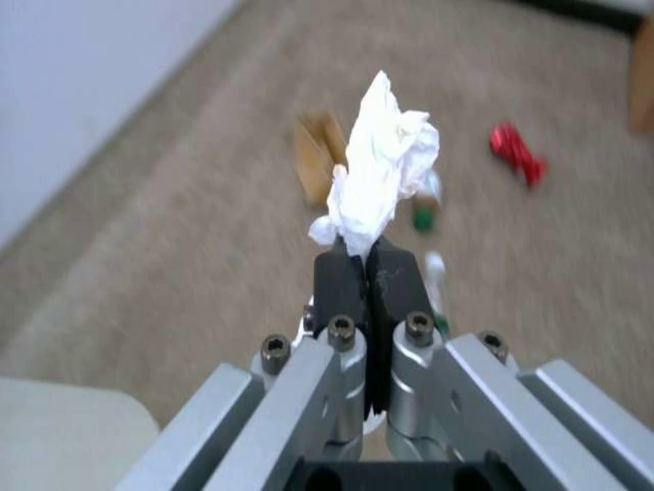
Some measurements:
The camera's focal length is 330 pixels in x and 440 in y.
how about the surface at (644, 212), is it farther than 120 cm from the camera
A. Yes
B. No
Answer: B
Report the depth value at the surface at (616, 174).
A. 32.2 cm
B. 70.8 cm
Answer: B
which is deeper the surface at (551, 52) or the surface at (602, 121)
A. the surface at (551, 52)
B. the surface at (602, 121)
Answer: A
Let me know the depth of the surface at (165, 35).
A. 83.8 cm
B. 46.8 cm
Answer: A
